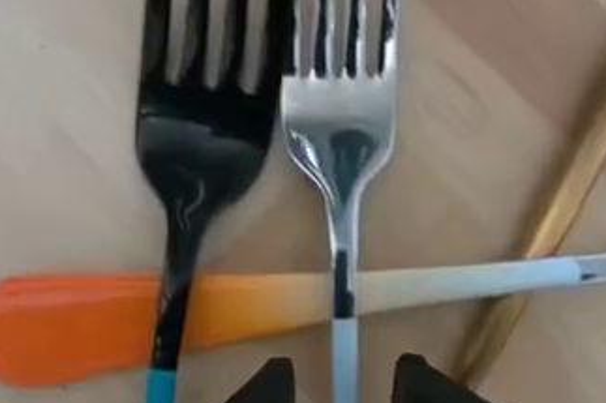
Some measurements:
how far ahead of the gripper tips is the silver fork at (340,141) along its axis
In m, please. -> ~0.019 m.
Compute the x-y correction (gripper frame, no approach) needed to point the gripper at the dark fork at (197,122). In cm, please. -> 2.8 cm to the left / 4.3 cm up.
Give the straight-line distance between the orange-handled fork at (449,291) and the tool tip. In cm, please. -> ~2.5 cm.
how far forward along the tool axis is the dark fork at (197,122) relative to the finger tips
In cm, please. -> ~2.0 cm.
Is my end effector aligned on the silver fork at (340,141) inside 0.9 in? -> No.
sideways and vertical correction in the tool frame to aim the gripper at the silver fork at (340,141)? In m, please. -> 0.002 m to the left / 0.039 m up.
